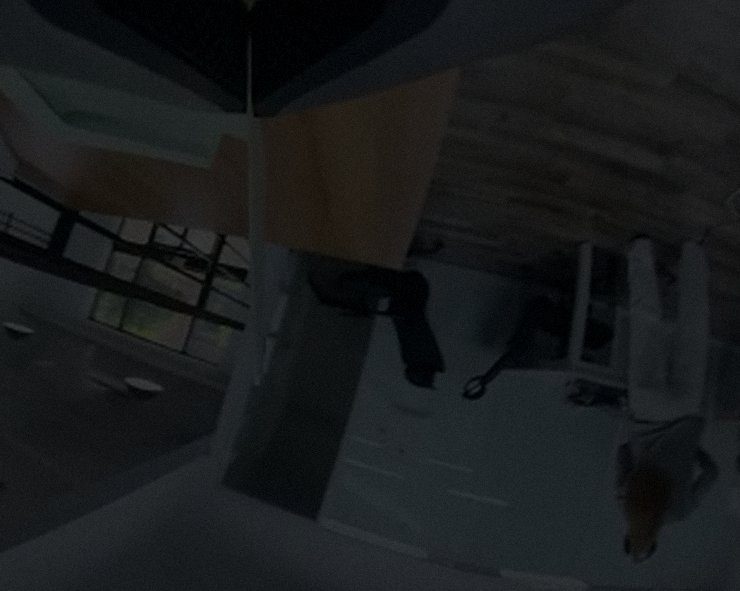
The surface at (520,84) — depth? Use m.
1.15 metres
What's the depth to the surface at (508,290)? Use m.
3.12 metres
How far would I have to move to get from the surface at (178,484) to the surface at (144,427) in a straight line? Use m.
3.70 metres
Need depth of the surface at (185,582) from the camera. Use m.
2.43 metres
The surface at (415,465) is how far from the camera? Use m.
2.83 metres
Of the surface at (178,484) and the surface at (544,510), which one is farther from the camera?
The surface at (544,510)
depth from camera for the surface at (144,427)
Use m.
5.13 metres
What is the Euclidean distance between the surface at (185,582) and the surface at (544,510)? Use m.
3.09 metres
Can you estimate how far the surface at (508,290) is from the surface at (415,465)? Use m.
1.60 metres
